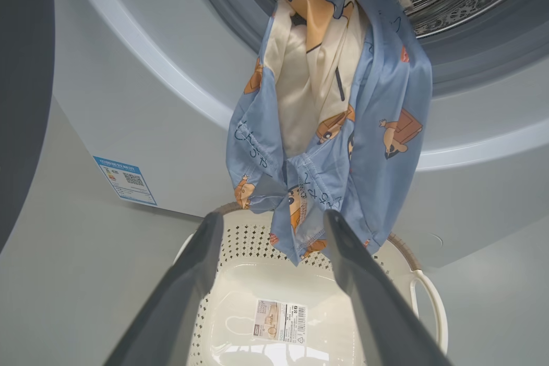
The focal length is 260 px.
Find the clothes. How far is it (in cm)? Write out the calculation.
Pixel: (379, 146)
Endpoints: (242, 94), (419, 154)
Size in pixels = √((419 - 242)² + (154 - 94)²) = 187 px
True size ≈ 16.6 cm
Distance = focal length × true size / size in pixels = 260 × 16.6 / 187 = 23.1 cm
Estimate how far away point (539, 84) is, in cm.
19.1
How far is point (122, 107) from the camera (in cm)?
27.6
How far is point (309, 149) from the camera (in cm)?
24.1
